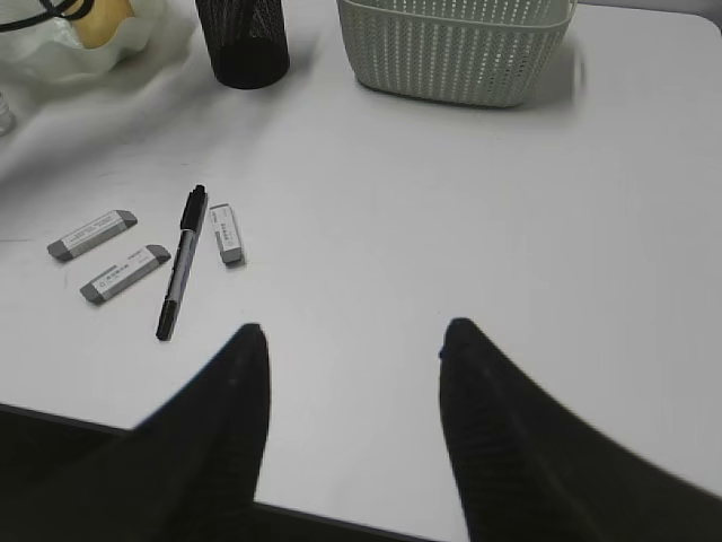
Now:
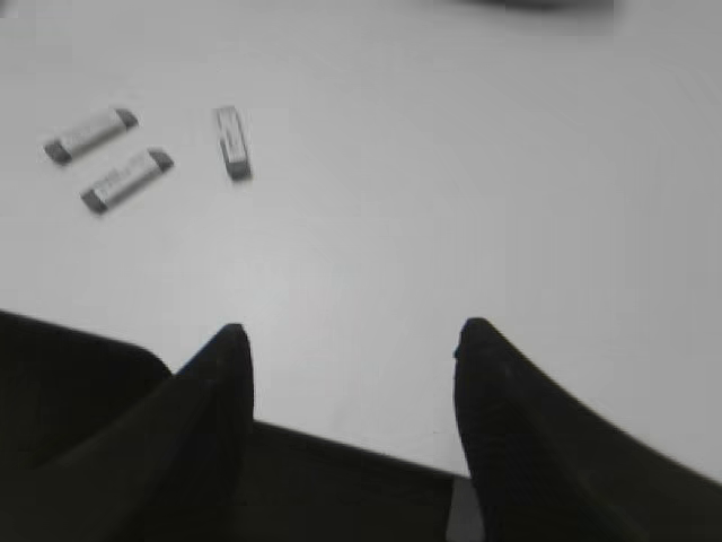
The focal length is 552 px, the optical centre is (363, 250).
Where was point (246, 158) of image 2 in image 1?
[240, 248]
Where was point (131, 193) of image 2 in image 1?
[130, 286]
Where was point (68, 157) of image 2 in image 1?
[69, 256]
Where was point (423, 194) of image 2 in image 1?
[409, 271]
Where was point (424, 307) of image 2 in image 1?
[418, 378]
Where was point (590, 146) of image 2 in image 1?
[562, 219]
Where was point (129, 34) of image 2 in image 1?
[130, 144]
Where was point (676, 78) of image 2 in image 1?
[633, 156]
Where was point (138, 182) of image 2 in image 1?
[136, 275]
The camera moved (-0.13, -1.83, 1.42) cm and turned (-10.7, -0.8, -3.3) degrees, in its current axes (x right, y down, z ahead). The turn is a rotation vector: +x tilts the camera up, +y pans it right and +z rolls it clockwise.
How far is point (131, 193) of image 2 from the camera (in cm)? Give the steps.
In image 1: (130, 286)
Lens distortion: small
Without the rotation = (130, 286) rotated by (10.7, 0.8, 3.3) degrees = (139, 169)
Disparity in y = 169 - 193 = -24 px
Pixels from centre = 169 - 250 = -81 px
Depth = (focal length * move down - pixels from centre * move ahead) / disparity = (552 * (-1.83) - (-81) * 1.42) / (-24) = (-1010.16 - (-115.02)) / (-24) = -895.14 / (-24) = 37.3 cm
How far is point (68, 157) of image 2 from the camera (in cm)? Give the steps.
In image 1: (69, 256)
Lens distortion: small
Without the rotation = (69, 256) rotated by (10.7, 0.8, 3.3) degrees = (77, 135)
Disparity in y = 135 - 157 = -22 px
Pixels from centre = 135 - 250 = -115 px
Depth = (focal length * move down - pixels from centre * move ahead) / disparity = (552 * (-1.83) - (-115) * 1.42) / (-22) = (-1010.16 - (-163.3)) / (-22) = -846.86 / (-22) = 38.5 cm
